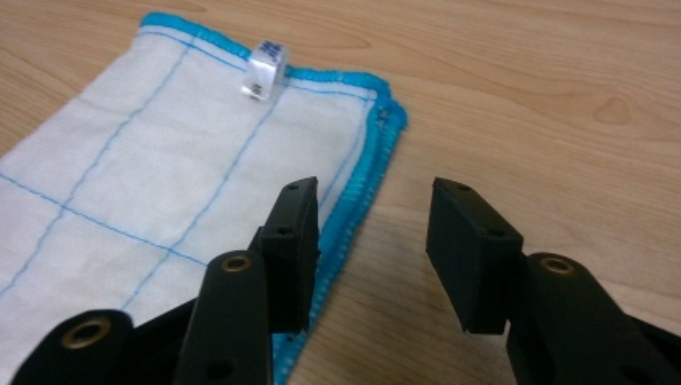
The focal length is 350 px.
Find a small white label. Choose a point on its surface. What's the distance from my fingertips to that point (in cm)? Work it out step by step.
Where the fingertips would meet: at (367, 212), depth ≈ 11.2 cm
Small white label: at (265, 68), depth ≈ 14.2 cm
Forward = object depth - fingertip depth = 14.2 - 11.2 = 3.0 cm
Right of the fingertips ≈ -3.9 cm
Down from the fingertips ≈ -5.7 cm
Straight-line distance = √(forward² + right² + down²) = √(3.0² + (-3.9)² + (-5.7)²) = 7.5 cm
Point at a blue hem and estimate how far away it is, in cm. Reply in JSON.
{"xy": [362, 185], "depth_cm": 12.9}
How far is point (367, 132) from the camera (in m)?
0.140
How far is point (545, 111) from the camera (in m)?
0.139
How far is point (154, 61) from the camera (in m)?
0.176
